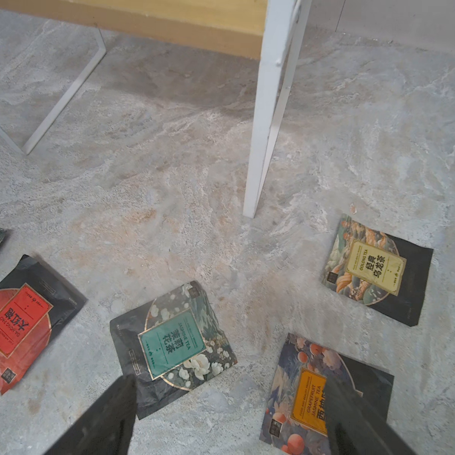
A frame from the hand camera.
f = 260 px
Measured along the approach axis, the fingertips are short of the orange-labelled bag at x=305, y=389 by 7.3 centimetres.
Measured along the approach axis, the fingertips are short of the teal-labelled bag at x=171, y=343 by 10.0 centimetres.
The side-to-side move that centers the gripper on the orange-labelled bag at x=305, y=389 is 6.1 centimetres right.
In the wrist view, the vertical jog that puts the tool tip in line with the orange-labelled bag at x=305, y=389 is 10.4 centimetres down.
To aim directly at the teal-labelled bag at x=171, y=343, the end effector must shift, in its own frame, down.
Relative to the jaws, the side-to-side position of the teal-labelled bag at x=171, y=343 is 5.1 centimetres left.
